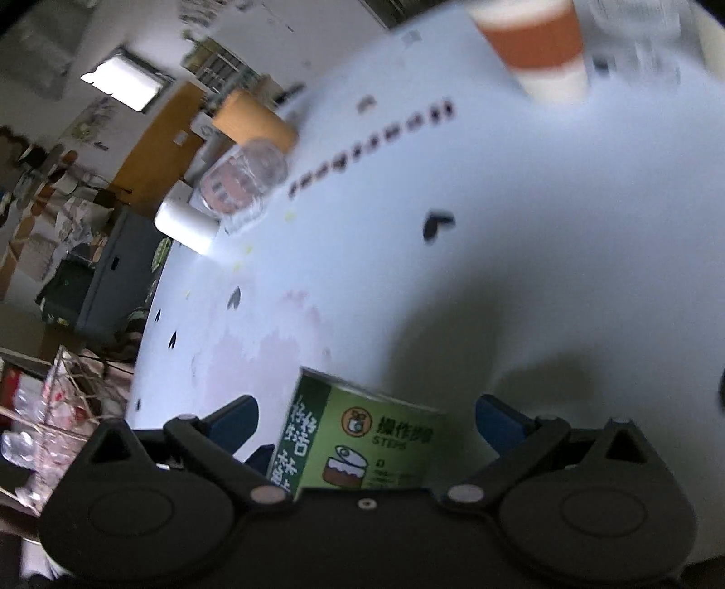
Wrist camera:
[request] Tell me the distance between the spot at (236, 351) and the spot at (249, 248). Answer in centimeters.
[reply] Measured in 3D, the distance from the spot at (236, 351) to the spot at (249, 248) is 13.1 cm.
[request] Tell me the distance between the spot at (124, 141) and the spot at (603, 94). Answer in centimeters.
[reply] Measured in 3D, the distance from the spot at (124, 141) to the spot at (603, 94) is 270.1 cm.
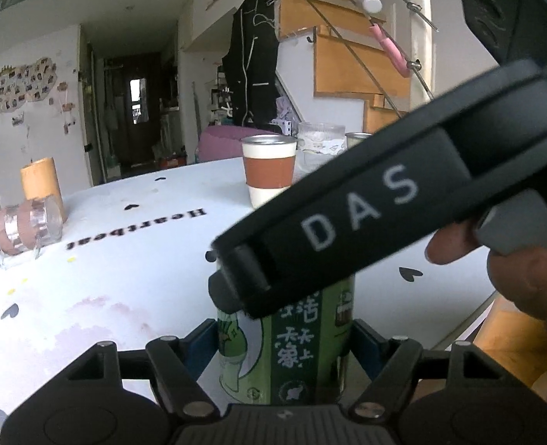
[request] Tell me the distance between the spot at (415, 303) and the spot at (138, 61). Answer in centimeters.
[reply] Measured in 3D, the distance from the spot at (415, 303) to the spot at (138, 61) is 464.1 cm.
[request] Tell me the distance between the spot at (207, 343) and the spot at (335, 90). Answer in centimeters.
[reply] Measured in 3D, the distance from the spot at (207, 343) to the spot at (335, 90) is 91.3 cm.
